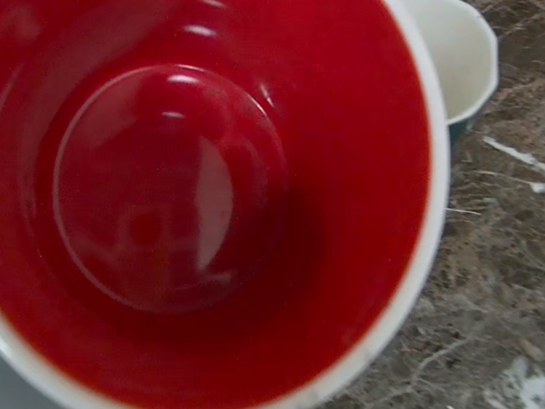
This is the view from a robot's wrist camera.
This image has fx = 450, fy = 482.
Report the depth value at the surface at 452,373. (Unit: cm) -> 26.8
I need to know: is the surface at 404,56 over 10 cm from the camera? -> no
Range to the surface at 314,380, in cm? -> 7.0
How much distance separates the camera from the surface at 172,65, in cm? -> 11.6
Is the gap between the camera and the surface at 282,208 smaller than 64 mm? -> no
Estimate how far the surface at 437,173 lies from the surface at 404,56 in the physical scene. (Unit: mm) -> 21
